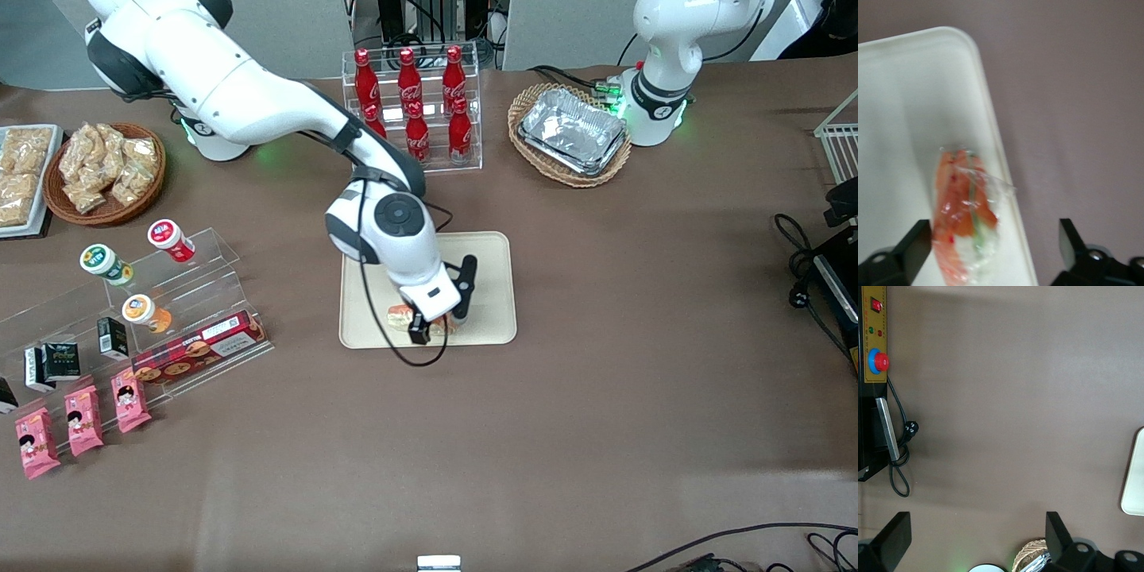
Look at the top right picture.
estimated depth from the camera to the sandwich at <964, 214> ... 167mm
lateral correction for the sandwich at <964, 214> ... Left
